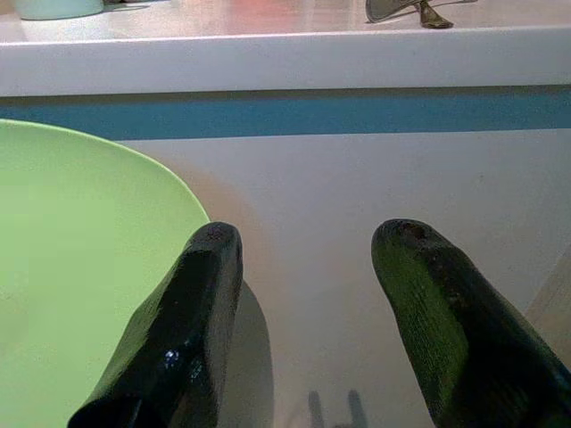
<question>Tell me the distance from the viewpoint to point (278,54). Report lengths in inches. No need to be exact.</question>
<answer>about 9 inches</answer>
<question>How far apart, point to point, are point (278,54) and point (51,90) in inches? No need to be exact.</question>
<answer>about 6 inches</answer>
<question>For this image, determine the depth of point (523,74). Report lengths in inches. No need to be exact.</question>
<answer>about 9 inches</answer>
